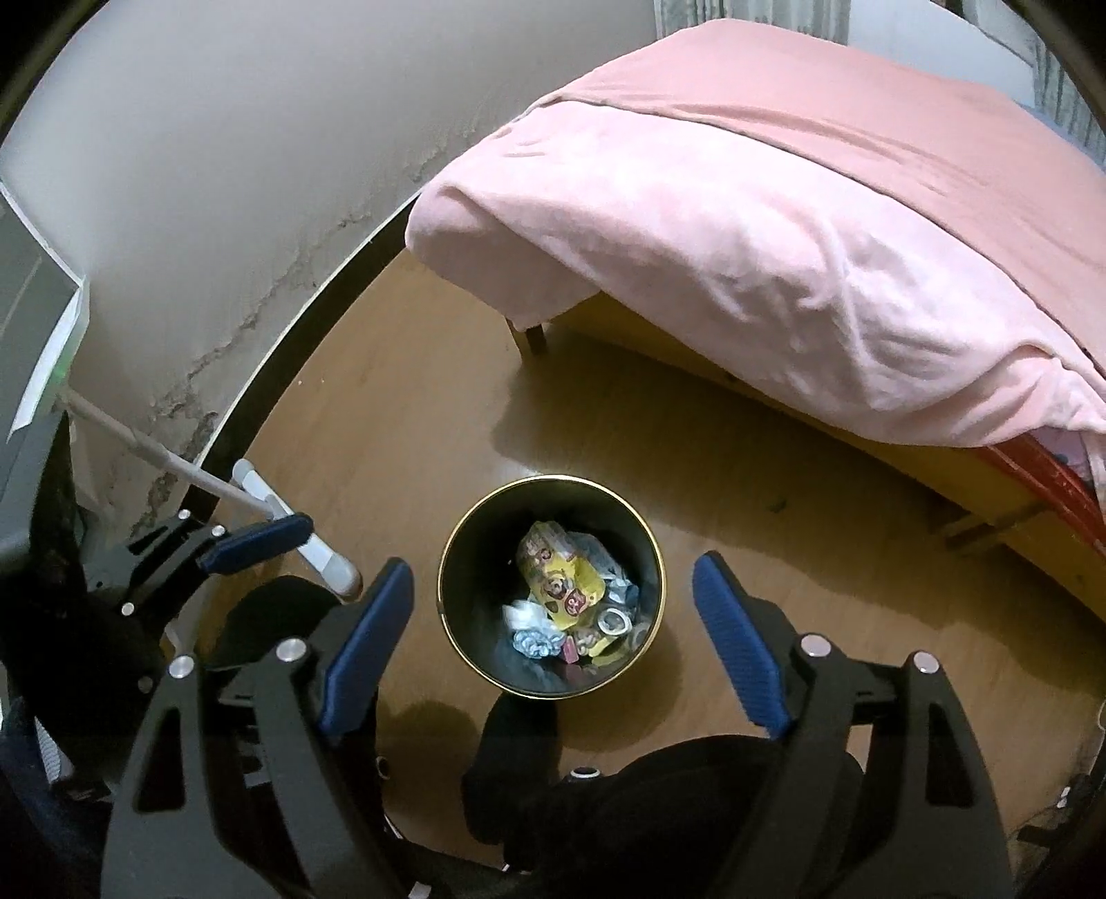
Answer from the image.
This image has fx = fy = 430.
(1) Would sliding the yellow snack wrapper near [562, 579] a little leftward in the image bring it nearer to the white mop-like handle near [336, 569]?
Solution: Yes.
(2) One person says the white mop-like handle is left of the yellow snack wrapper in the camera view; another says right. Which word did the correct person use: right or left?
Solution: Left.
